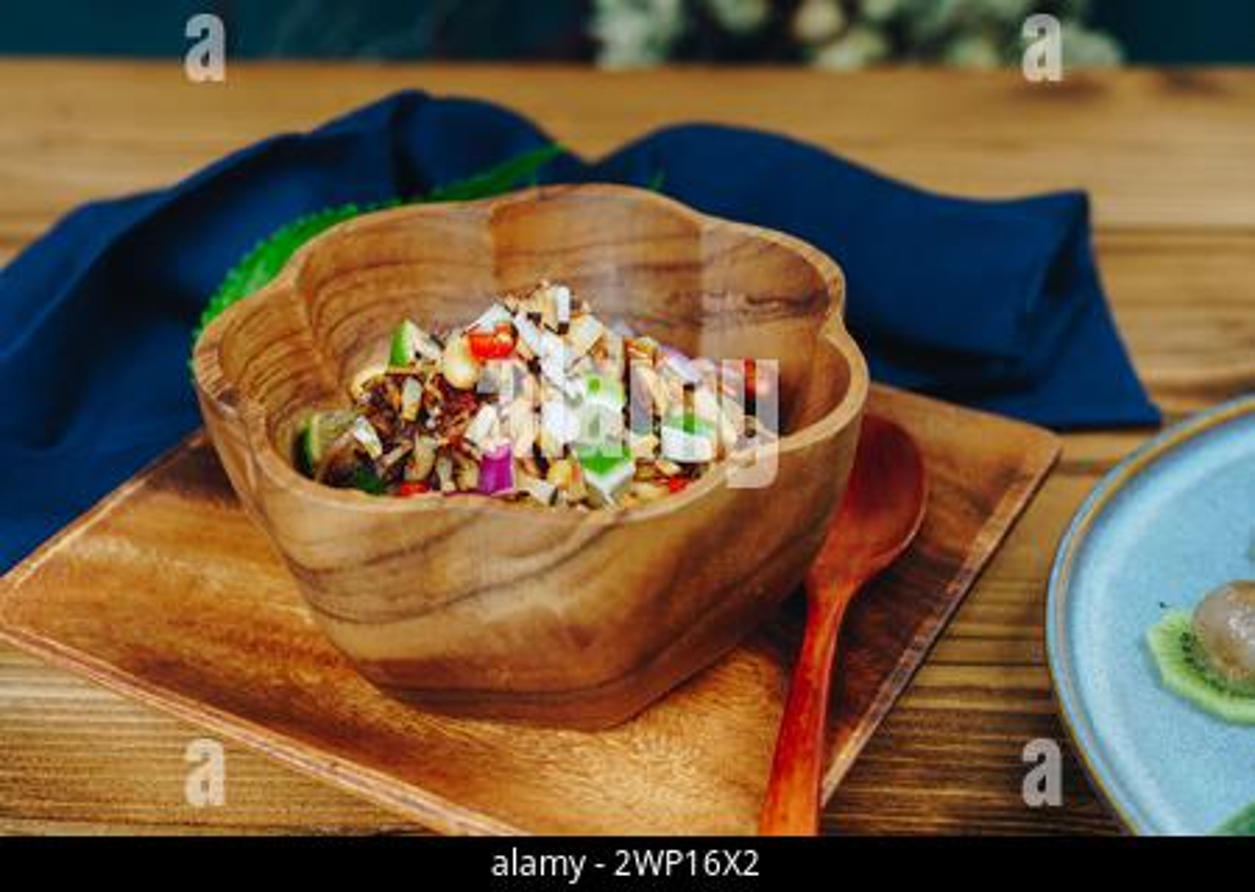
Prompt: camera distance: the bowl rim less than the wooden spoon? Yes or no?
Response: yes

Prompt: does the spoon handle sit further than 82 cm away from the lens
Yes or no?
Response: no

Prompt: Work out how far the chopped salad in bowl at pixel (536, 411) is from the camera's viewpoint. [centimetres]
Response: About 49.9 cm from the camera.

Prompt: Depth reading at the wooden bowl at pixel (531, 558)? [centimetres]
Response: I'd say 43.1 cm.

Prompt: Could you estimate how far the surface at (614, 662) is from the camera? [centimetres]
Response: Looks like 45.3 cm.

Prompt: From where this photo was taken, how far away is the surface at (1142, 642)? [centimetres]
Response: I'd say 49.2 cm.

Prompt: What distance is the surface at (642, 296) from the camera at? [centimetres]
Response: It's 54.9 cm away.

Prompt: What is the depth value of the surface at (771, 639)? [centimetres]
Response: I'd estimate 50.5 cm.

